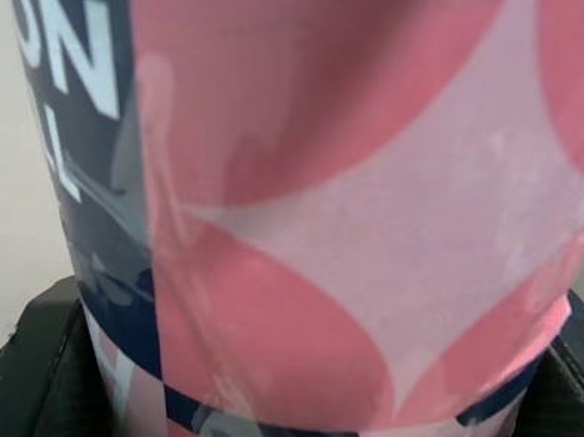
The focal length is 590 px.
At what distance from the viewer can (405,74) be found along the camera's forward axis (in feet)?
0.150

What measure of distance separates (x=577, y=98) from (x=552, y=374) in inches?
1.29

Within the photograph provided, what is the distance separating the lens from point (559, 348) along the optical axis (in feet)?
0.224

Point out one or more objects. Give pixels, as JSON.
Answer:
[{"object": "tube", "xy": [338, 169]}]

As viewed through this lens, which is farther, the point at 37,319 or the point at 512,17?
the point at 37,319

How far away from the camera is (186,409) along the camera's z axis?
0.059 m

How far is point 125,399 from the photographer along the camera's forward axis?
0.065 metres

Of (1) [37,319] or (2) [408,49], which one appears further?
(1) [37,319]

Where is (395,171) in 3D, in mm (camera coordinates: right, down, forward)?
(9, -4, 50)

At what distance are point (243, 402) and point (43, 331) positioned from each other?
0.027 meters

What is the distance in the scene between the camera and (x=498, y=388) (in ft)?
0.208

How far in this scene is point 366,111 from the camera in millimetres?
47

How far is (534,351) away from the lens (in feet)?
0.212

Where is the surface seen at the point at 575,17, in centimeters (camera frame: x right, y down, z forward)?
(2.2, -1.6, 4.7)

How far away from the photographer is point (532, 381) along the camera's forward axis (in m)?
0.070
